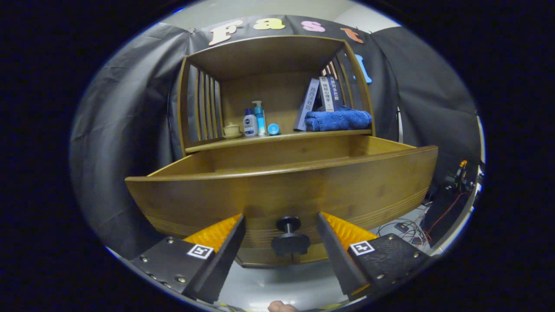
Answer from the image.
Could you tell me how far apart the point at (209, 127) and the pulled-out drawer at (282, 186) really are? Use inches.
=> About 19.9 in.
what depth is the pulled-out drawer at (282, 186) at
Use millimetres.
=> About 133 mm.
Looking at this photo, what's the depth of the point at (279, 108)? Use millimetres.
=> About 651 mm.
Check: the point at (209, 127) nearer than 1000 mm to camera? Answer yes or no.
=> Yes.
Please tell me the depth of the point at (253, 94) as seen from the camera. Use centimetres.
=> About 62.9 cm.
